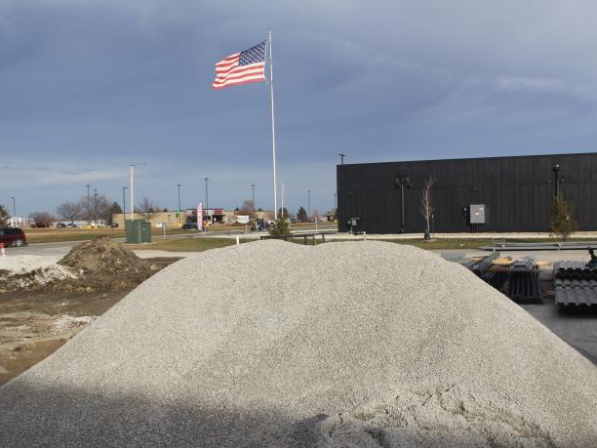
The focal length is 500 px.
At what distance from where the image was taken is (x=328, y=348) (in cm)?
466

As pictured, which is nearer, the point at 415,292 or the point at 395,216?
the point at 415,292

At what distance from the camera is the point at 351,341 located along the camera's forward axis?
4.72 m

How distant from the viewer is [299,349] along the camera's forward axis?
471cm

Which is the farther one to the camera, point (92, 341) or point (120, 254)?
point (120, 254)

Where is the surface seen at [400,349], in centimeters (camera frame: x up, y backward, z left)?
(-114, -453, -92)

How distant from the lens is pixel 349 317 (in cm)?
504

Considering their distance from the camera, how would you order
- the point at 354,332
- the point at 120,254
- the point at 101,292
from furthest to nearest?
the point at 120,254 → the point at 101,292 → the point at 354,332

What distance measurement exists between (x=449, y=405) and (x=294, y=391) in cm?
126

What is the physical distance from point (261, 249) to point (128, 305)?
1.83 meters

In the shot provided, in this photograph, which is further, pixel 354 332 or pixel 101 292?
pixel 101 292

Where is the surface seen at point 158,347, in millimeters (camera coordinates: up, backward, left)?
(-1252, -5055, 1413)

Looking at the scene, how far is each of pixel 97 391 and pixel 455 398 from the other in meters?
3.14

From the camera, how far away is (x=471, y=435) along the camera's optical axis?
137 inches

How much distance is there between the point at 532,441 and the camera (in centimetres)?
354

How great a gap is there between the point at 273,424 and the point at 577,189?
35691 millimetres

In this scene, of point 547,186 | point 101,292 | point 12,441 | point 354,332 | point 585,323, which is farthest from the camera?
point 547,186

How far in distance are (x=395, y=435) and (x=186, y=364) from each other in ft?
7.23

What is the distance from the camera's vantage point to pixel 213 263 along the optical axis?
21.4 feet

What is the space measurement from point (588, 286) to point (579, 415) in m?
7.43

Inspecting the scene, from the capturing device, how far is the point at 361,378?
13.9ft

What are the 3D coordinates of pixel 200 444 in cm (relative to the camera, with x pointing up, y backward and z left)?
(-164, -372, 73)

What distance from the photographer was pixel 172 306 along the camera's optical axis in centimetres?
568
